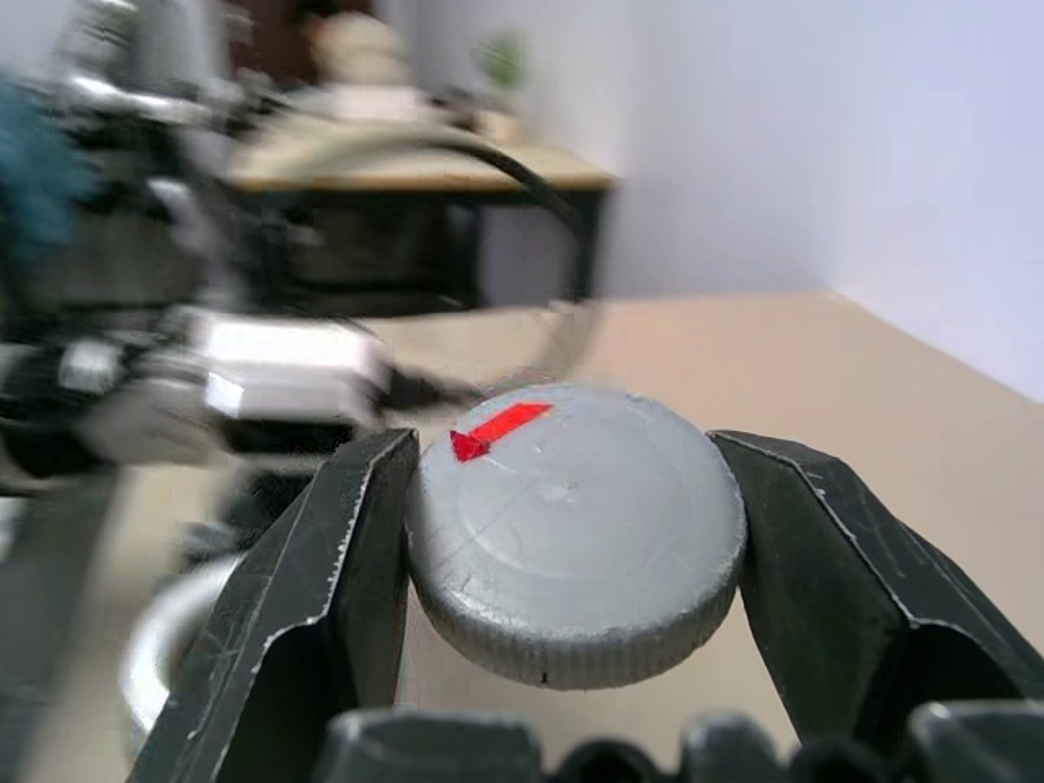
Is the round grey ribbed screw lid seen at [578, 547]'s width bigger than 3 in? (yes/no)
no
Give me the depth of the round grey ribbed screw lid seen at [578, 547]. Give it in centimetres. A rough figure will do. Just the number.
8
